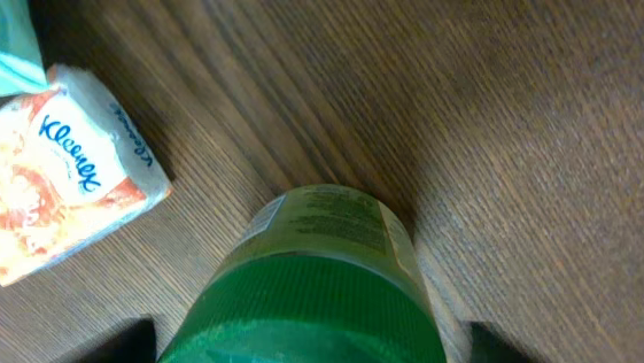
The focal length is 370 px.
fingertips to the upright green-capped bottle near <307, 286> (centimeters) ... 0.1 right / 2.6 up / 1.1 back
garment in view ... No.
